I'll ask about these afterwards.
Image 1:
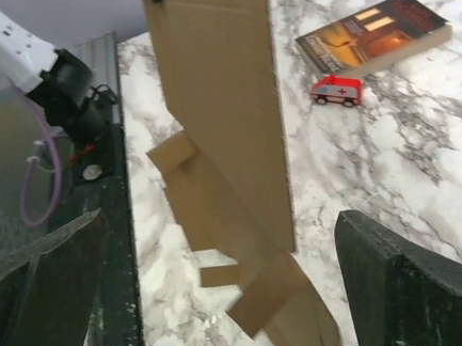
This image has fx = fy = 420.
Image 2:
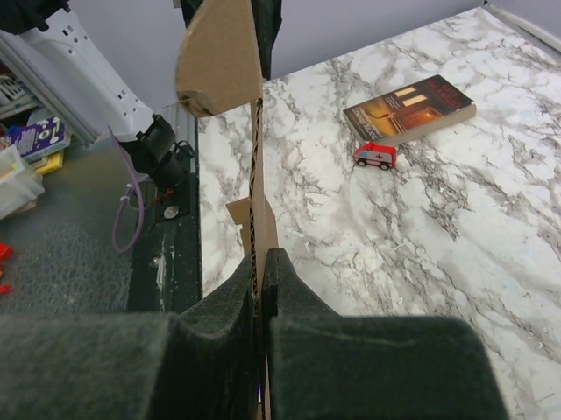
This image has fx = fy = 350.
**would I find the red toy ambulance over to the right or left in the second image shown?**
Right.

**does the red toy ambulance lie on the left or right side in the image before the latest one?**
Right.

